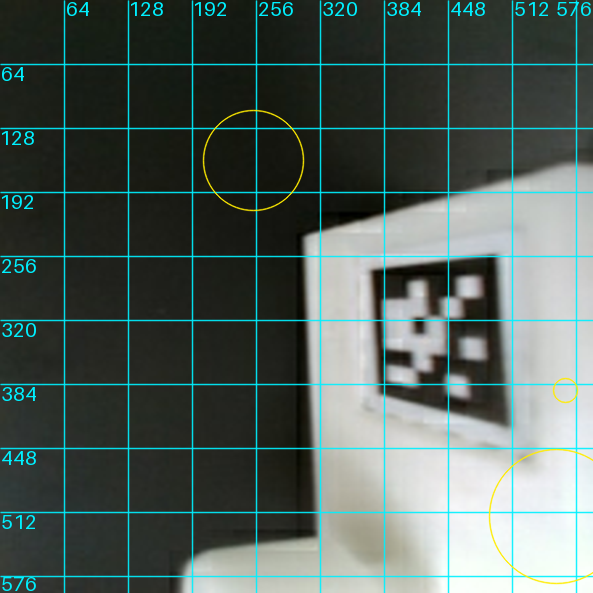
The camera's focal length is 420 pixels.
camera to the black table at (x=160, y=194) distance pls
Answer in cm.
8.4
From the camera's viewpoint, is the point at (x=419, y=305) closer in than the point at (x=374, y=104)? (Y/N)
Y
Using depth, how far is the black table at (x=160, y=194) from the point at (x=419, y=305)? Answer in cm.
4.0
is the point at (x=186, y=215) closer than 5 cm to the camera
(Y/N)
N
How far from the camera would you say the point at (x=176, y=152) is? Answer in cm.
8.5
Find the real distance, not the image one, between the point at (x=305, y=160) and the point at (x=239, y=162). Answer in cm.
0.8
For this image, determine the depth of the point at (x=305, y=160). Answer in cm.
8.9
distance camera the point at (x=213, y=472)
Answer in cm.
8.3
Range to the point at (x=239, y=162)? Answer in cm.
8.7
